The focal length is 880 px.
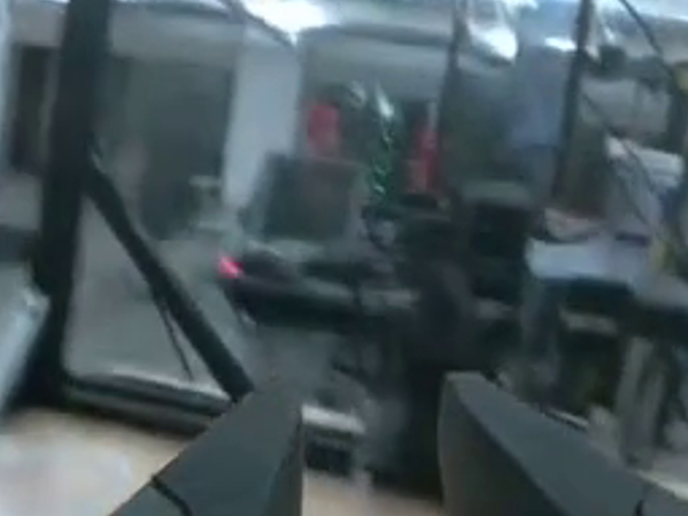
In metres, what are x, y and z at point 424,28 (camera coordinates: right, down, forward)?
(0.364, -1.054, 4.056)

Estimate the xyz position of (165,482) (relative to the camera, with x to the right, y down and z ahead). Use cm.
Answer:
(-1.5, 1.9, 7.5)

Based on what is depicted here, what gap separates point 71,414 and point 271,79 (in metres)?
3.43

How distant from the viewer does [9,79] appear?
3.77m

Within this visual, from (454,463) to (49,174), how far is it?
72.1 centimetres

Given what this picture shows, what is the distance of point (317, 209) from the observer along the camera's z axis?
9.901 ft

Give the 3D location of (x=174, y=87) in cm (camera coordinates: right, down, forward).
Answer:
(-80.5, -79.8, 407.3)

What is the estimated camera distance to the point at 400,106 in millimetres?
4089

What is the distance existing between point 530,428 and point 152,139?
13.611ft

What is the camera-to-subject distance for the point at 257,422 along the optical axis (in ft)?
0.29

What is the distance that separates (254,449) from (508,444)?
0.078 ft

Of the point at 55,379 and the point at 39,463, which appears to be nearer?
the point at 39,463

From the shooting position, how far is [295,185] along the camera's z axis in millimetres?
3059

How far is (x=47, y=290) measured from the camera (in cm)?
77.1

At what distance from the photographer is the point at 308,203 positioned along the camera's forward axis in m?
3.03

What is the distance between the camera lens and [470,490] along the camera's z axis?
9.1cm

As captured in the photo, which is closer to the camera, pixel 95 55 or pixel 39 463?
pixel 39 463

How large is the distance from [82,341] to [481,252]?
0.42 metres

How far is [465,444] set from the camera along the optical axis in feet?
0.30

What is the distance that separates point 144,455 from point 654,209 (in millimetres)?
1158
